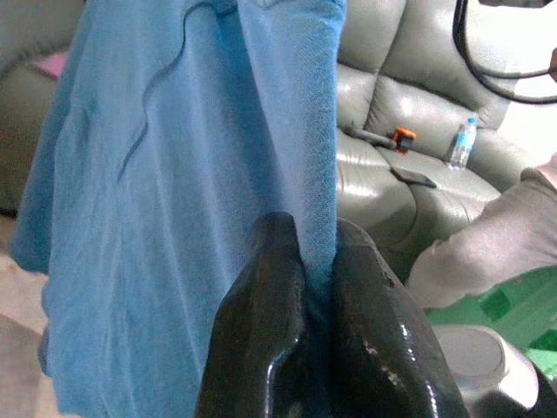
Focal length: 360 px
Input: Out of pixel <90, 244> and pixel <23, 29>, which one is the farther away?
Output: pixel <23, 29>
Input: Report the depth value at pixel <151, 136>. Report lengths in m.
Output: about 0.159 meters
Input: Checking: how far is pixel <77, 117> from my camera right now (m)?
Output: about 0.255 meters
Input: What distance is pixel <242, 127> from the camera at (m)?
Output: about 0.113 meters
Input: Farther one, pixel <315, 52> or pixel <238, 166>?
Output: pixel <238, 166>
Input: Between pixel <238, 166> and pixel <23, 29>, how far is it (m)?
Output: about 1.029 meters
Input: So how far is pixel <315, 52> from pixel <77, 117> (m)?
Output: about 0.243 meters
